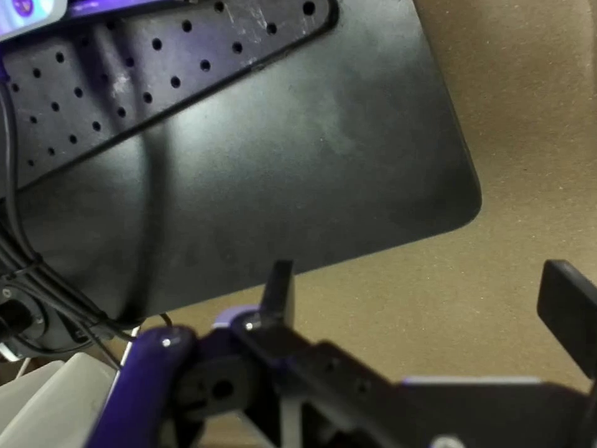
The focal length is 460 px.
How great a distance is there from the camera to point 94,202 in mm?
367

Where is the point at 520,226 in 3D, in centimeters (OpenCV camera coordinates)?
(45.2, 0.6, 90.1)

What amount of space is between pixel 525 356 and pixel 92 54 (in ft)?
3.332

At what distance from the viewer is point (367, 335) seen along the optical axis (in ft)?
3.632

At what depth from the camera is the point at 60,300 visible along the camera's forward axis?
0.346 m

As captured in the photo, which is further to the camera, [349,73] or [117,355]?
[117,355]

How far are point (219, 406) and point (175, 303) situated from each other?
272 millimetres

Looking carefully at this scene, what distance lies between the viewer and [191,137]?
1.058ft

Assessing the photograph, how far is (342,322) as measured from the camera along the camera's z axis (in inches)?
43.98

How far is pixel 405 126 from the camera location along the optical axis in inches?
10.60

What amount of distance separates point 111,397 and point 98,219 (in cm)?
30.9

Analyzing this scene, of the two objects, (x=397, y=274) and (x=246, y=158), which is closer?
(x=246, y=158)

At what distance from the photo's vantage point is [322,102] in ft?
0.930

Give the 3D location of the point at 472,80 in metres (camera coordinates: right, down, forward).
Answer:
(0.335, -0.275, 0.855)

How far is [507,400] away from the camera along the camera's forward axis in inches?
3.45

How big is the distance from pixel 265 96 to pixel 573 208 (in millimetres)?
789

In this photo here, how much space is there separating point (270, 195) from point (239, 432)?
1.242 meters

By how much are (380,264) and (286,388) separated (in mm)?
960

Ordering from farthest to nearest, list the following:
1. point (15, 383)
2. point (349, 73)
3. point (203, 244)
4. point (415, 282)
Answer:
point (15, 383)
point (415, 282)
point (203, 244)
point (349, 73)

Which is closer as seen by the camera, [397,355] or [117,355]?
[397,355]

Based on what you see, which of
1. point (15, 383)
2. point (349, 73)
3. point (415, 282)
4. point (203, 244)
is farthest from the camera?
point (15, 383)

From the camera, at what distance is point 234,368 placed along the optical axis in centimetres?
11.2

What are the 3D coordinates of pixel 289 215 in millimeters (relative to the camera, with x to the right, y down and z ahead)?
(-6, -6, 315)
